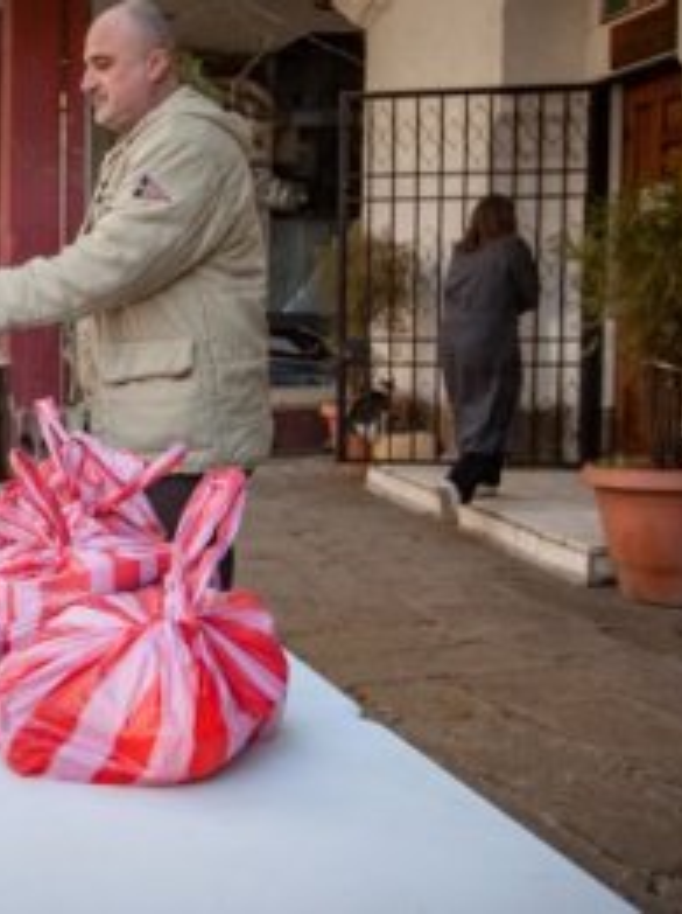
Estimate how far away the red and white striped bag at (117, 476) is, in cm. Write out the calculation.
Opposite edges: (32, 404), (179, 460)
Physical size ≈ 19.9 cm
Size in pixels = √((179 − 32)² + (460 − 404)²) = 157 px
Focal length ≈ 1560 px
Distance = focal length × physical size / size in pixels = 1560 × 19.9 / 157 = 197.7 cm
